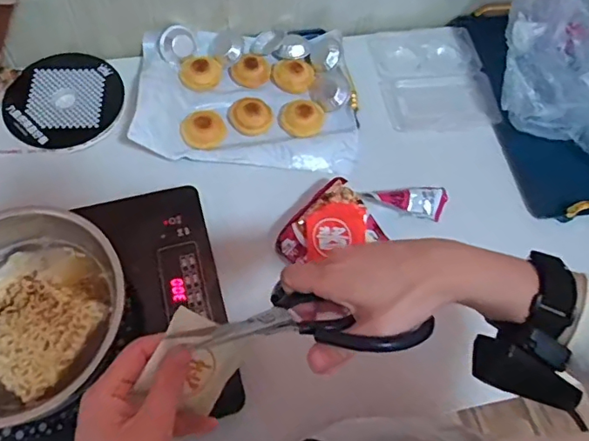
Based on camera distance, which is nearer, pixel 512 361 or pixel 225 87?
pixel 512 361

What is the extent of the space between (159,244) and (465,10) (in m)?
0.66

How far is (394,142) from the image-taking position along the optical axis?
2.739 feet

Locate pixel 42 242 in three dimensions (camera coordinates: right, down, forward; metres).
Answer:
(-0.294, 0.022, 0.594)

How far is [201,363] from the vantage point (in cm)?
37.0

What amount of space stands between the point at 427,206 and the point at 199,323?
18.43 inches

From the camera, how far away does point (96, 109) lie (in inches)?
29.66

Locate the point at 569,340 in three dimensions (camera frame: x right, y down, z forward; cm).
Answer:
(18.3, 7.7, 37.6)

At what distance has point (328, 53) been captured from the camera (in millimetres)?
805

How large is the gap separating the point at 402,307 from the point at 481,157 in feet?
1.67

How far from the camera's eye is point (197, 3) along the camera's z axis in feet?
2.46

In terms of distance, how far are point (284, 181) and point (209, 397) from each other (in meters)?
0.42

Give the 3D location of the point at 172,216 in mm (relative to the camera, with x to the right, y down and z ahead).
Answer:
(-157, -9, 656)

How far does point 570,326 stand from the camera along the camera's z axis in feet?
1.23

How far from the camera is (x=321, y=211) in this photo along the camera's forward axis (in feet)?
2.24

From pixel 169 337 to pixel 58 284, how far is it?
0.955 feet

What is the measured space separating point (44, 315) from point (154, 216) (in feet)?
0.54

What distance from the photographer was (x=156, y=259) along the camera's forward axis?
0.64 m

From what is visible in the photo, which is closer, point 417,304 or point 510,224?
point 417,304

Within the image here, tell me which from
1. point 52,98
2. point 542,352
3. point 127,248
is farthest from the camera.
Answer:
point 52,98

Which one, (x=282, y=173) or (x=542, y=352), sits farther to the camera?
(x=282, y=173)

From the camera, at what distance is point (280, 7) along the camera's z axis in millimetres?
817

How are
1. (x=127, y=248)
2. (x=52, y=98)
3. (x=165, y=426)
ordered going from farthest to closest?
(x=52, y=98), (x=127, y=248), (x=165, y=426)
